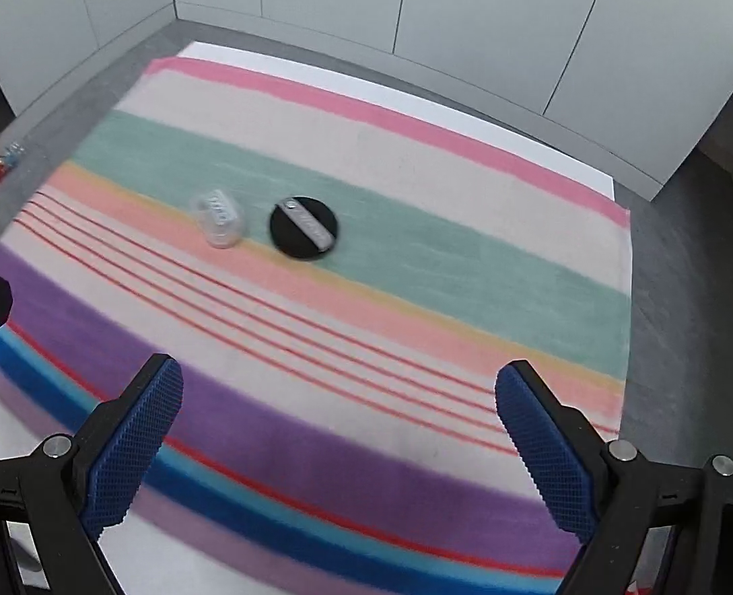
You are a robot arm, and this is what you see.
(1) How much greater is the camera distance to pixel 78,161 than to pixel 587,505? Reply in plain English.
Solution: I'd say 25.6 cm.
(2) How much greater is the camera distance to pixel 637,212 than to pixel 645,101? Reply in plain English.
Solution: I'd say 21.1 cm.
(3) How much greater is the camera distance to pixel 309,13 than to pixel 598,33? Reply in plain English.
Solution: I'd say 29.5 cm.
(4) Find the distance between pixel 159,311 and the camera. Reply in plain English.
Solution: 27.5 cm, roughly.
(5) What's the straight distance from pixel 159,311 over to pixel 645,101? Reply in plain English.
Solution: About 114.6 cm apart.
